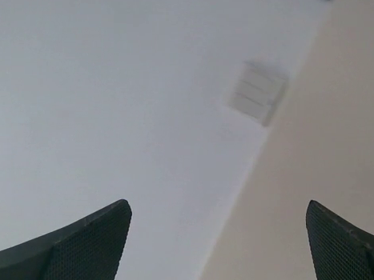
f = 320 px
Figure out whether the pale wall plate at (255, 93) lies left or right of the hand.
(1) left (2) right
2
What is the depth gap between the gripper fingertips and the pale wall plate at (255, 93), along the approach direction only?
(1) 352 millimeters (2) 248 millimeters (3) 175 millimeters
1
